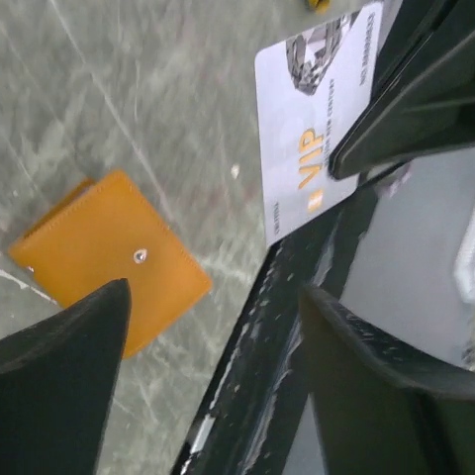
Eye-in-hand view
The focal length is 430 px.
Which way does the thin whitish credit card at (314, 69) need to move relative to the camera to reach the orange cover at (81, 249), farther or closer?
farther
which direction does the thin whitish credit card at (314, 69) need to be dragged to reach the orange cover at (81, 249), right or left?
left
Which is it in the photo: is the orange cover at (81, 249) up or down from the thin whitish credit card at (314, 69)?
down
